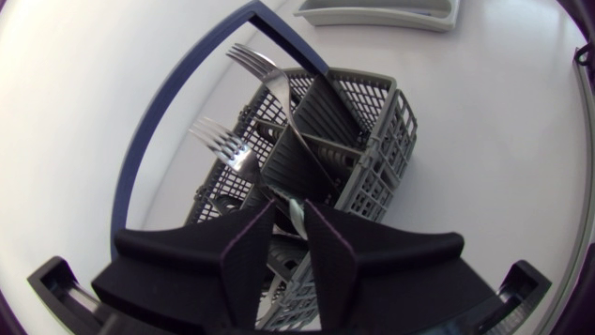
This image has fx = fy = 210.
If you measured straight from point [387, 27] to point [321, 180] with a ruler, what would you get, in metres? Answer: Roughly 0.312 m
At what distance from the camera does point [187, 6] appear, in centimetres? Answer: Roughly 44.9 cm
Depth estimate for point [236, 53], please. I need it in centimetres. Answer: Roughly 14.0 cm
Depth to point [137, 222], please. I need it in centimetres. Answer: Roughly 59.3 cm
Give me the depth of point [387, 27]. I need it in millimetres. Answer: Roughly 300 mm
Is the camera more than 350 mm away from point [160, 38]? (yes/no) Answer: Yes
